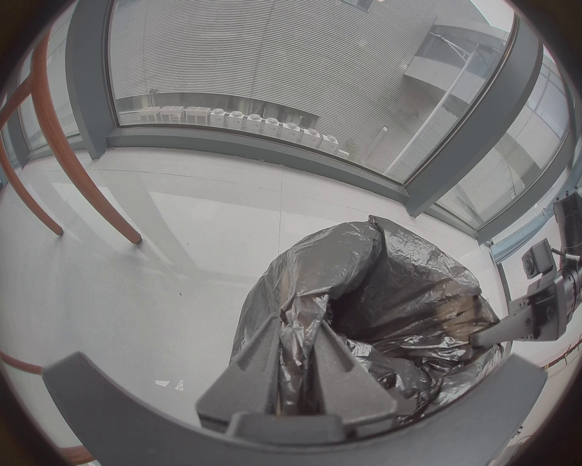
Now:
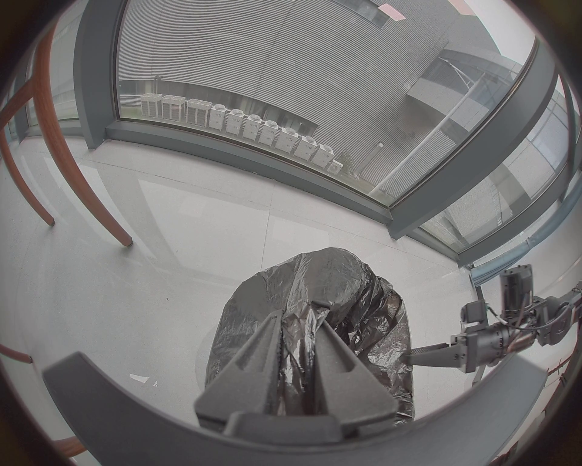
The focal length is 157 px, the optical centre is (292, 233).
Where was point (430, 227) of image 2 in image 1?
[447, 203]
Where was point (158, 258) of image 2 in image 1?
[169, 252]
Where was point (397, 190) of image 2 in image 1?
[409, 167]
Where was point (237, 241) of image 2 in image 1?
[250, 228]
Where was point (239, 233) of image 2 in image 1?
[251, 220]
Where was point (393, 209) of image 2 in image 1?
[407, 186]
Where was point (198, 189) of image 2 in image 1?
[205, 181]
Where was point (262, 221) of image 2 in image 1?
[274, 206]
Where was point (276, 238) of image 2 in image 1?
[291, 222]
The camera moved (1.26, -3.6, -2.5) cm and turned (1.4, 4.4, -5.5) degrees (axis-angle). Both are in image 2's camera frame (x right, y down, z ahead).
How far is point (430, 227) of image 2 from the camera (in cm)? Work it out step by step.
Same point in image 1: (447, 203)
Lens distortion: too large to triangulate
Depth ≈ 92.7 cm
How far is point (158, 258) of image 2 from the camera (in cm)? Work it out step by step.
Same point in image 1: (169, 252)
Lens distortion: too large to triangulate
Depth ≈ 29.6 cm
